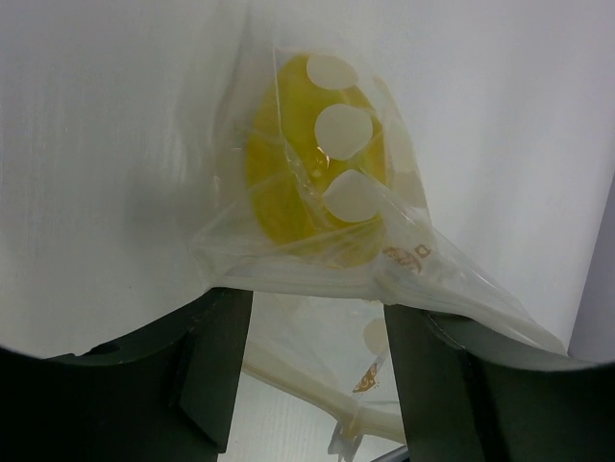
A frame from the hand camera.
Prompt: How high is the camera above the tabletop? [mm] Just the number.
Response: 151

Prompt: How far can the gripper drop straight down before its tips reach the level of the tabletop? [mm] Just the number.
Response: 40

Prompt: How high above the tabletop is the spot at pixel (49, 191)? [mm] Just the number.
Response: 0

